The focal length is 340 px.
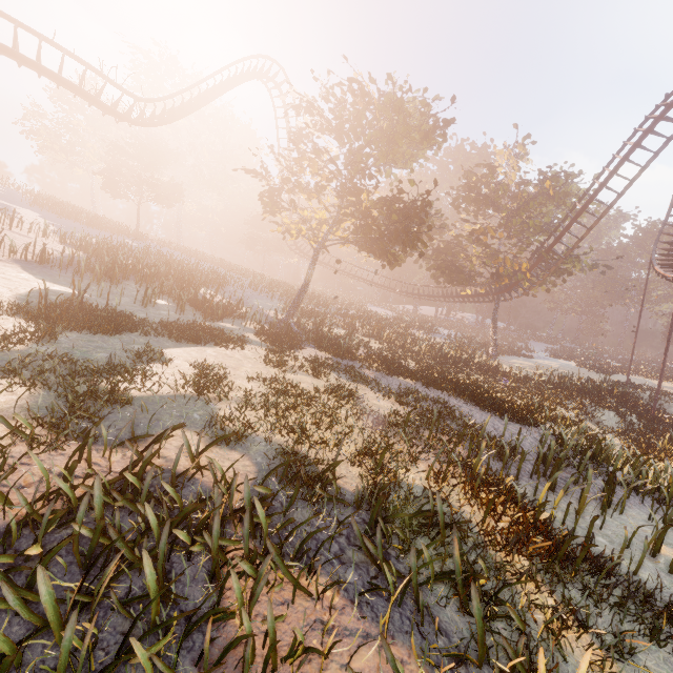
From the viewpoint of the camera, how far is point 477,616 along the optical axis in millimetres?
3512

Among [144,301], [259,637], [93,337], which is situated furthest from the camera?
[144,301]

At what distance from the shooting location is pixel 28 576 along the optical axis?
325 cm

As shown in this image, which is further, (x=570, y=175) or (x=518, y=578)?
(x=570, y=175)

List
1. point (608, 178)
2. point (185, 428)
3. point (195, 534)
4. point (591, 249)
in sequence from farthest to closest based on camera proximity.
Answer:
point (591, 249) > point (608, 178) > point (185, 428) > point (195, 534)

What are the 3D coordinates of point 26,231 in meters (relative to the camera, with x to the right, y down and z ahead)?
(-18.18, -6.14, 19.75)

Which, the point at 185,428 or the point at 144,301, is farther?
the point at 144,301

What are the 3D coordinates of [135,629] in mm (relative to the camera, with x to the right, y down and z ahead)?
(-1882, 2737, 3145)

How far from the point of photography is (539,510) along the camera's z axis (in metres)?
6.40

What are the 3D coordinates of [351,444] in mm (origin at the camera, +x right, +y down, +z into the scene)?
(373, 2638, 8234)

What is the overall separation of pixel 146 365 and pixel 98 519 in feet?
19.0

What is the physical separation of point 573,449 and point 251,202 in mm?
74344

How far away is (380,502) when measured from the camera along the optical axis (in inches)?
200

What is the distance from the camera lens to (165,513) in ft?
14.2

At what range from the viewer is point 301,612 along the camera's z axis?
3715 millimetres

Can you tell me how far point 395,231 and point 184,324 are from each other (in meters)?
11.6

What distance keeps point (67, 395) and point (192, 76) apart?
63219 mm

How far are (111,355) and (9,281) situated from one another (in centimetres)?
687

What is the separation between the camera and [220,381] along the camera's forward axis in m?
9.44

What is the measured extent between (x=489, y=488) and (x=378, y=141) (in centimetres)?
1775

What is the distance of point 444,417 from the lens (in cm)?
1163

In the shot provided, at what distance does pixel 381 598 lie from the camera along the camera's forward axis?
414 cm

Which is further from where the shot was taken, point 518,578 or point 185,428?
point 185,428
